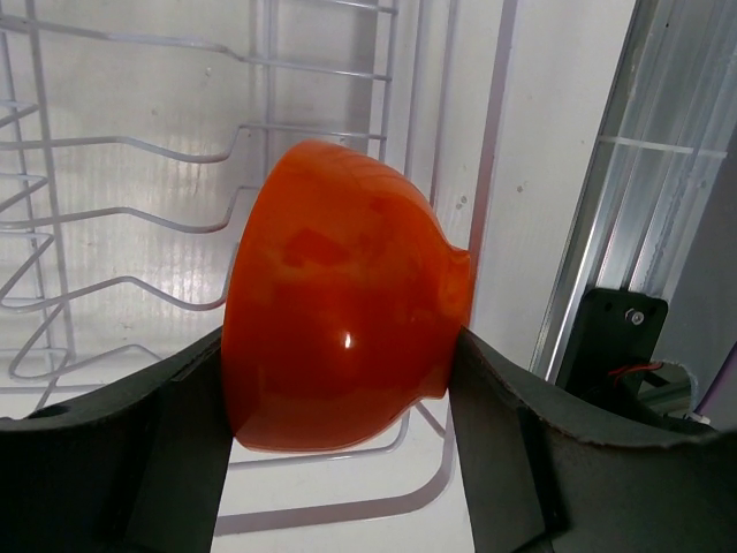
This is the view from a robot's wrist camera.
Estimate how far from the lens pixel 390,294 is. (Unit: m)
Roughly 0.119 meters
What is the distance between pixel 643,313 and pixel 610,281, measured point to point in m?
Roughly 0.036 meters
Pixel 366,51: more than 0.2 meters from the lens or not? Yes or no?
Yes
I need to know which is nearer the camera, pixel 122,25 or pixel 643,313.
Pixel 122,25
